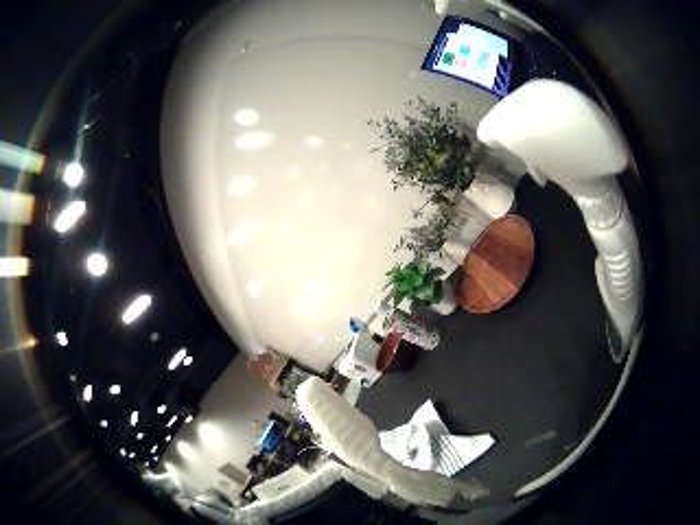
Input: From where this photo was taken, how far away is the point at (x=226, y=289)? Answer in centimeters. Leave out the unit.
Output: 193.2
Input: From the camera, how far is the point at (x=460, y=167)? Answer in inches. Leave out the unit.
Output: 12.0
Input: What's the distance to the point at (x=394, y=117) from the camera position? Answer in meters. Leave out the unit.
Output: 0.409
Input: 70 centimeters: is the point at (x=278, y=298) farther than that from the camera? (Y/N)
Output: Y
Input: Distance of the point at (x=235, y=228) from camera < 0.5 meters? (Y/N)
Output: N
